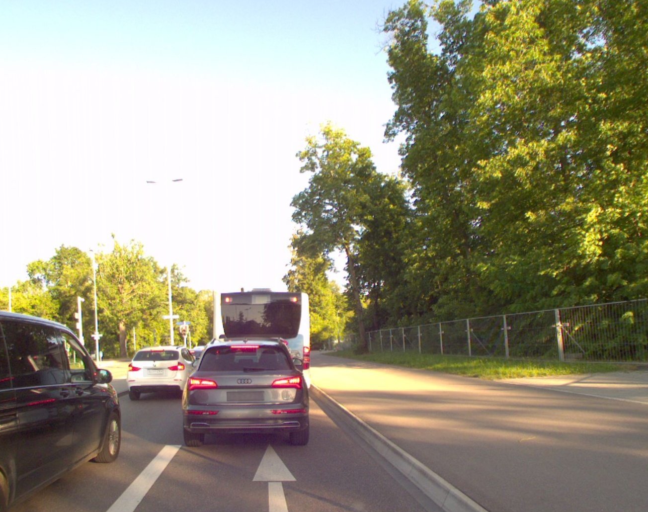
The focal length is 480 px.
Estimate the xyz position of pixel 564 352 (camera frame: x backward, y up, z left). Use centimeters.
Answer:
(-1719, -327, -790)

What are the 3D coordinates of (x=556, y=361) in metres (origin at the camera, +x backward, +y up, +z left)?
(-17.13, -3.57, -7.65)

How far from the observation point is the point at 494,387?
12.3 metres

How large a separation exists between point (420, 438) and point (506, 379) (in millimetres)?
8593

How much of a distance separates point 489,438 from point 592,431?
1.39m

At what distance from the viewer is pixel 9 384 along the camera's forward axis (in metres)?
3.31

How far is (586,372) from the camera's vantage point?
1492cm

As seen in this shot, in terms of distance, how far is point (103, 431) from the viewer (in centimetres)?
531

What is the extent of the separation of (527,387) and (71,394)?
10.6 m

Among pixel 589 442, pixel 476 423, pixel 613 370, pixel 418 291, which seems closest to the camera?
pixel 589 442

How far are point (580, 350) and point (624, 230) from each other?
4.15 meters

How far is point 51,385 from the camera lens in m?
4.00

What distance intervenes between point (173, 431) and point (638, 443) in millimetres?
6665

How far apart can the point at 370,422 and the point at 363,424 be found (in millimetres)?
148

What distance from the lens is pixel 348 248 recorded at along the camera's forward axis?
40957 millimetres

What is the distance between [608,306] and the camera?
19.8 metres

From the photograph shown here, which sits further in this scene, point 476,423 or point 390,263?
point 390,263

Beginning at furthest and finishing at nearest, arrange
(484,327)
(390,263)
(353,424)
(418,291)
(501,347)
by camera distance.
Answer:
(390,263) > (418,291) > (484,327) > (501,347) > (353,424)

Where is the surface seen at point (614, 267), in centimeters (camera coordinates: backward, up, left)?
(-1820, -56, -968)

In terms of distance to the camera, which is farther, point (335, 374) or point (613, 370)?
point (335, 374)

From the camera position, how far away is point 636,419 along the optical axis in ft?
24.3

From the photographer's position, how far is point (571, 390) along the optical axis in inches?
438

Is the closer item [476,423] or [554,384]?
[476,423]
